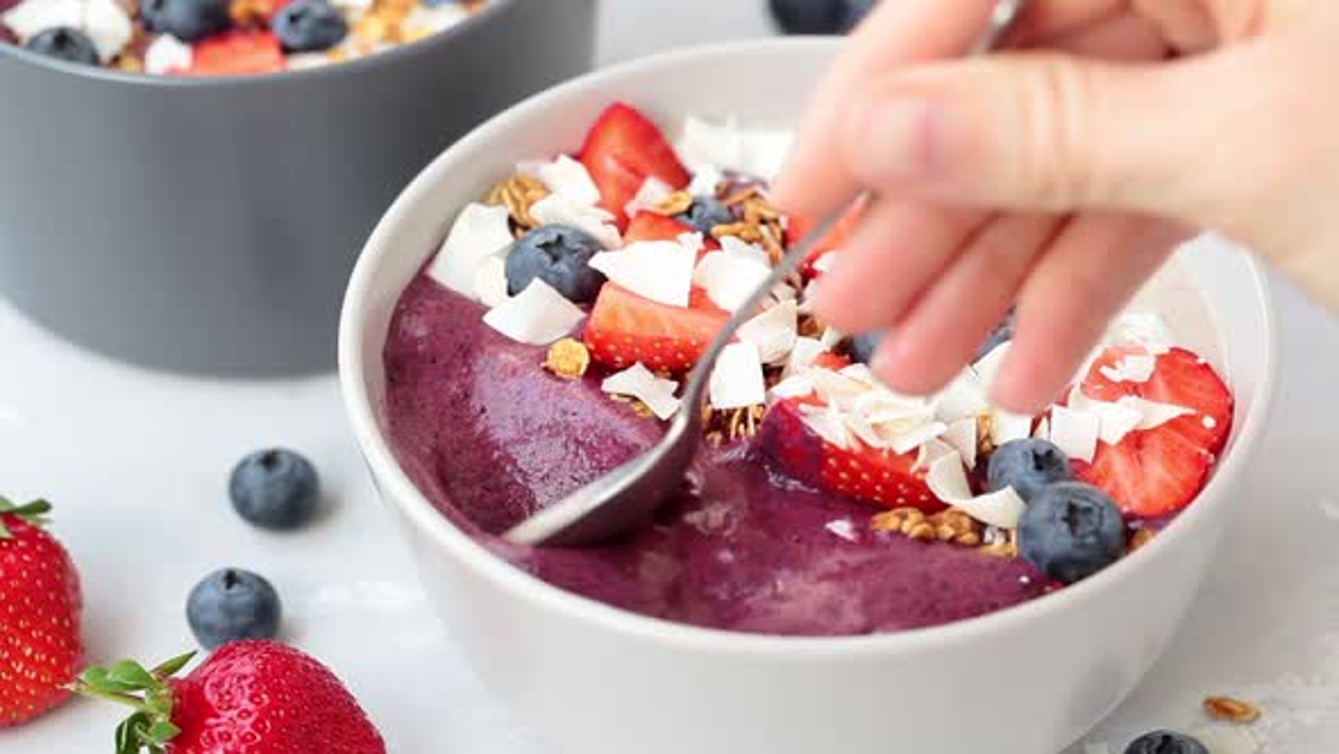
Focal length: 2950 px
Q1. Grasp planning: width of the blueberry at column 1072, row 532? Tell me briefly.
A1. Looks like 0.7 in.

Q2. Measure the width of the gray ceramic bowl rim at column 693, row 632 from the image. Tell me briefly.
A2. Looks like 5.3 in.

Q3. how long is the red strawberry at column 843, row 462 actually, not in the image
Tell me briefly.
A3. Probably 1.3 in.

